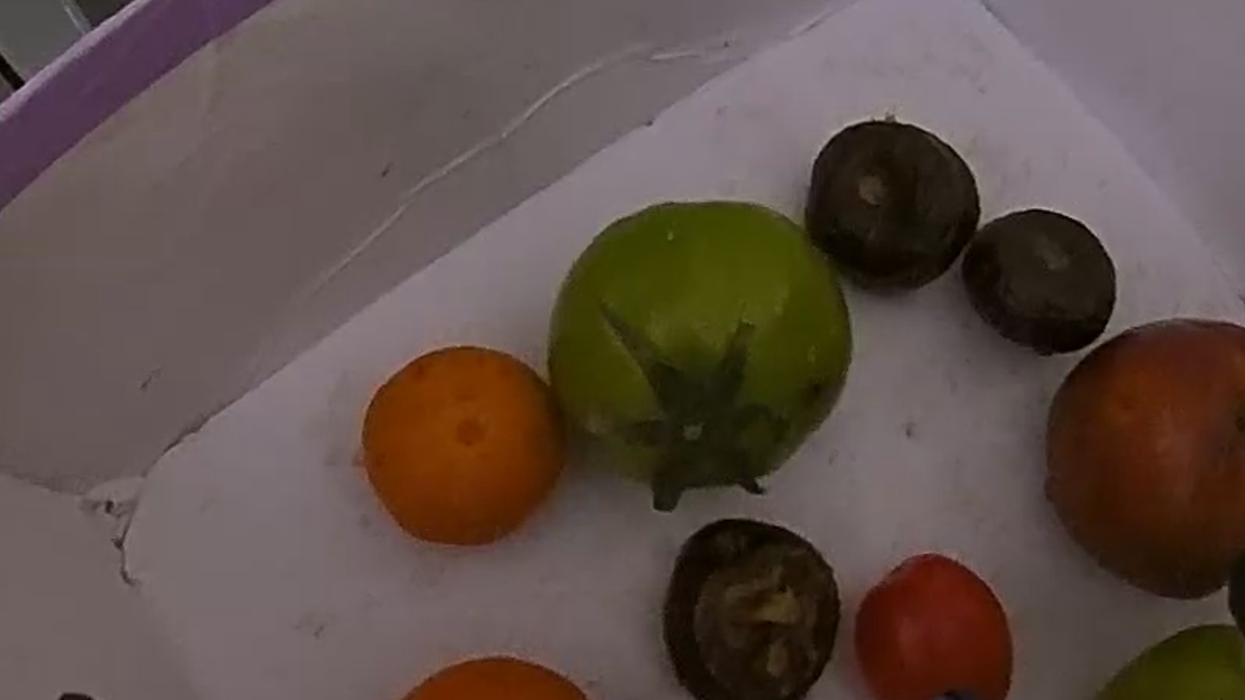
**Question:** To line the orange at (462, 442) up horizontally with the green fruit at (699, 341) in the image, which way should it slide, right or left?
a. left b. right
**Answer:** b.

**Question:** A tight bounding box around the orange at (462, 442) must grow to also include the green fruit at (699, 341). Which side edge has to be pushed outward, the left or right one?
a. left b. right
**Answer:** b.

